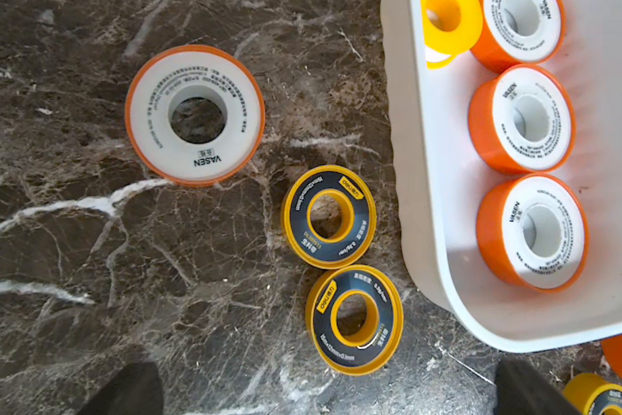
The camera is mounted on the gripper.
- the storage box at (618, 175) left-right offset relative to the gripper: Right: 19 centimeters.
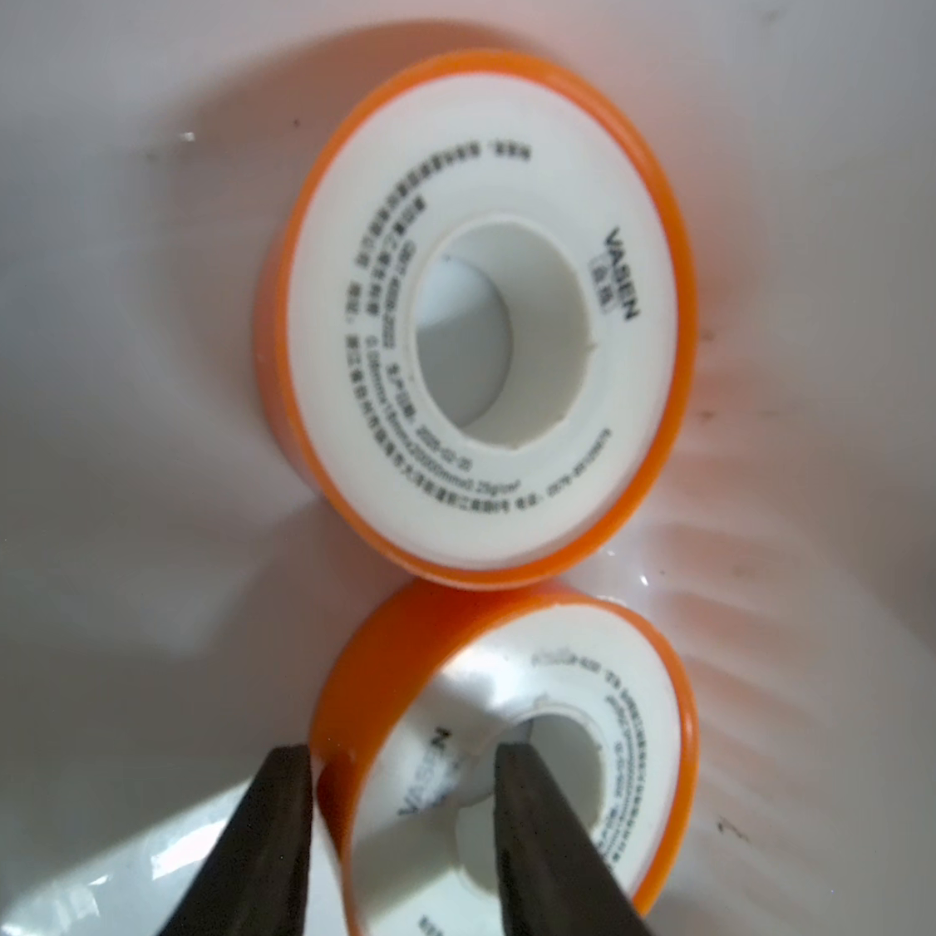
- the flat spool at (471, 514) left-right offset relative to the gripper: Right: 1 centimeter.
